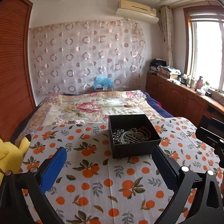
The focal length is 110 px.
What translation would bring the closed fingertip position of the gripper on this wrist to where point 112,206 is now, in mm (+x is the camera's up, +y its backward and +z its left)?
(-146, -21, -6)

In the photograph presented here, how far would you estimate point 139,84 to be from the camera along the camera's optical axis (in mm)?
2221

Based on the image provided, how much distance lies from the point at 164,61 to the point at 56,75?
2.185 meters

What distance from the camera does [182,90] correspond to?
127.0 centimetres

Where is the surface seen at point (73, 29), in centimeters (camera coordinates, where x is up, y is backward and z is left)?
(153.5, -142.3, 69.5)

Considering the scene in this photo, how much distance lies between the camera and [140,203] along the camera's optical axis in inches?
6.01

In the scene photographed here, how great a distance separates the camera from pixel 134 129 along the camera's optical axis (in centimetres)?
34.8

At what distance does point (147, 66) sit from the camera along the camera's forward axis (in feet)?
6.841

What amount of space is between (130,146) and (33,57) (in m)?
2.298

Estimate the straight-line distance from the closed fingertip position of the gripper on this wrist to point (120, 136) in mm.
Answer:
164

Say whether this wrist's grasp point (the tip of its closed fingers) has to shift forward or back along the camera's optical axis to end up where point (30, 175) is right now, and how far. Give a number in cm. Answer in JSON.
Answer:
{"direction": "back", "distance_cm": 7.9}

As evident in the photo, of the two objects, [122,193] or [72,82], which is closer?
[122,193]

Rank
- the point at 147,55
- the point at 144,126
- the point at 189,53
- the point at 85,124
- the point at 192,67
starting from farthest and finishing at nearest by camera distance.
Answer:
the point at 147,55
the point at 192,67
the point at 189,53
the point at 85,124
the point at 144,126

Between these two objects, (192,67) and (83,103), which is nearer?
(83,103)

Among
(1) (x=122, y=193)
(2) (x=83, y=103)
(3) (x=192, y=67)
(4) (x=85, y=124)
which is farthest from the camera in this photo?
(3) (x=192, y=67)

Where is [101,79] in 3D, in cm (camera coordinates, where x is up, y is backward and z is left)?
(64.5, -203.1, 20.7)

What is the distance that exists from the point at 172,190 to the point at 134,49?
7.326 feet

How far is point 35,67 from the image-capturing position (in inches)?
61.10

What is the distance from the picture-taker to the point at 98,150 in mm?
284

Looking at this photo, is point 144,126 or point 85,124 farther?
point 85,124

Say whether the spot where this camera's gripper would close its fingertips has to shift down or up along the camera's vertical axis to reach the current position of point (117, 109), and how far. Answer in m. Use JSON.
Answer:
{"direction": "up", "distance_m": 0.065}

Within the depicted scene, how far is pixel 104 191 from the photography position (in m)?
0.179

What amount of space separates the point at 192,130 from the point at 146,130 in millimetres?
243

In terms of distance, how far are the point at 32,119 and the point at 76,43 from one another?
1562 millimetres

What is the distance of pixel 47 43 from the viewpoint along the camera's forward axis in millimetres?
1411

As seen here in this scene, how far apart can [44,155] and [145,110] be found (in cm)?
102.6

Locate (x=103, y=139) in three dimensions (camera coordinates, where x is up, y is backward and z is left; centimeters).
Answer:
(-8.5, -32.2, 2.7)
